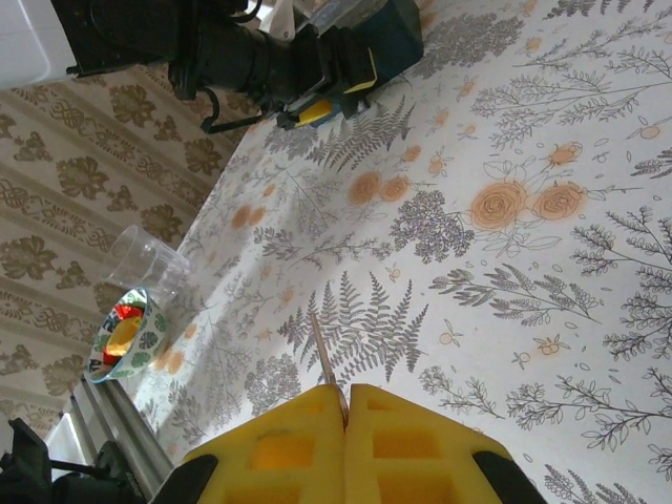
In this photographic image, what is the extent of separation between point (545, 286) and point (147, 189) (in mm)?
641

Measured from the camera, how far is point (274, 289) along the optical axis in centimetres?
42.5

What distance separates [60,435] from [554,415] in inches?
26.88

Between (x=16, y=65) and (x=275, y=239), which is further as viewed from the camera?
(x=275, y=239)

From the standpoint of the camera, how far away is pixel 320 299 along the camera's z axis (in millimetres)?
370

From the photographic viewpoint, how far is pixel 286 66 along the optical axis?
37.2 centimetres

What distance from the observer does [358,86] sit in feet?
1.316

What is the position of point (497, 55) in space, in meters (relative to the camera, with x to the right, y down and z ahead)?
(0.146, -0.181, 0.374)

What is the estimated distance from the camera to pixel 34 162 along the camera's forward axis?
1.915 feet

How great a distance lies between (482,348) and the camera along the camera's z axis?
0.253m

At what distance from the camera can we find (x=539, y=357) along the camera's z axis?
0.229 m

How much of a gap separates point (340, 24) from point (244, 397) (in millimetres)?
404

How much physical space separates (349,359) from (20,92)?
0.598m

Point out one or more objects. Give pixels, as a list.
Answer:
- key (323, 352)

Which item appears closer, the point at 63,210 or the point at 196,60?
the point at 196,60

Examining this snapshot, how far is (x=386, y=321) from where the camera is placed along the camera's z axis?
311 millimetres

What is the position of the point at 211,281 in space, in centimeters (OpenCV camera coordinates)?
(-16.3, 3.9, 52.4)

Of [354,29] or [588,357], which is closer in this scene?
[588,357]
